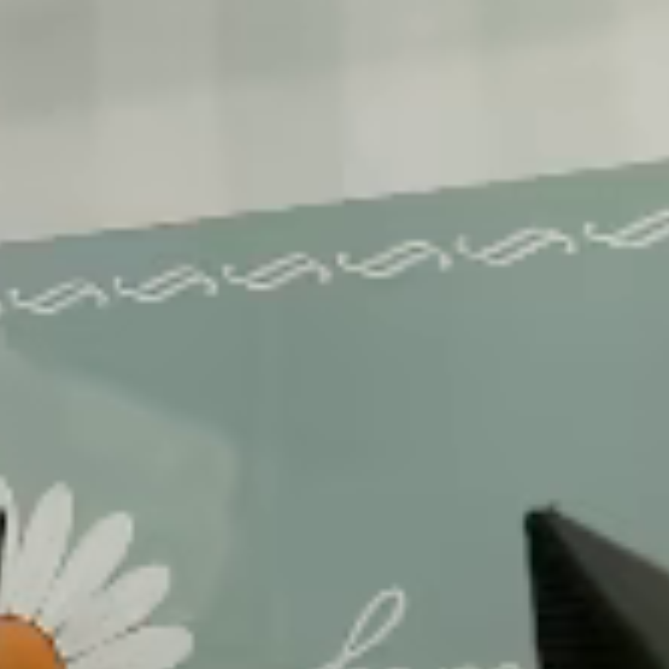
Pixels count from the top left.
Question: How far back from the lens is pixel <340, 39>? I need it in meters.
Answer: Approximately 0.413 meters.

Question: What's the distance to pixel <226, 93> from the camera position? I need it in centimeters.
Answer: 42.0 centimeters, roughly.

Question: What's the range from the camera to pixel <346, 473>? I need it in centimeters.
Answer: Roughly 39.7 centimeters from the viewpoint.

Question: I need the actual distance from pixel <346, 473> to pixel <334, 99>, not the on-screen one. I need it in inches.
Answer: 4.4 inches

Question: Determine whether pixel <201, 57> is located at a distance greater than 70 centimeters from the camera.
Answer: no

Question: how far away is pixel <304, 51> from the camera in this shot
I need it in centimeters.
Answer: Looks like 41.5 centimeters.

